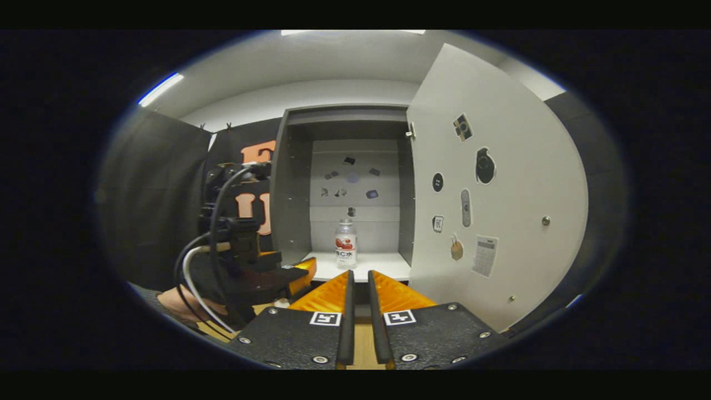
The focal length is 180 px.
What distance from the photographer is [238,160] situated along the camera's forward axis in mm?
831

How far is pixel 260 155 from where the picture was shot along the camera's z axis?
0.868 m

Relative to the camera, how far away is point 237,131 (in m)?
0.817

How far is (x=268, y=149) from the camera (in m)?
0.886

